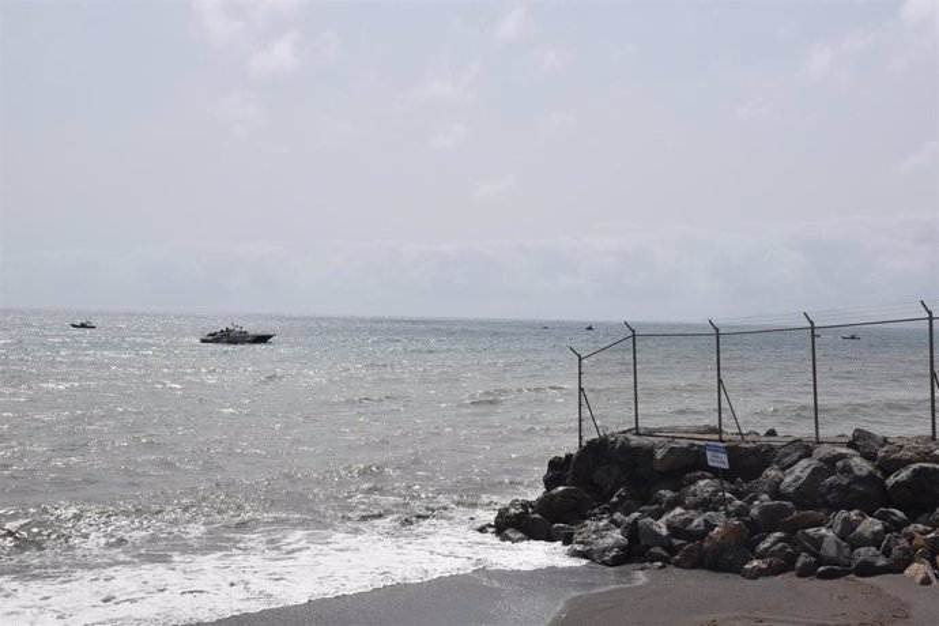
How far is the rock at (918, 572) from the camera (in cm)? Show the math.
Opposite edges: (908, 565), (938, 584)
True span ≈ 42.0 cm
Span in the image = sqrt((938 - 908)^2 + (584 - 565)^2) = 36 px
Focal length ≈ 870 px
Distance from the camera = focal length * true span / span in the image = 870 * 42.0 / 36 = 1015.0 cm
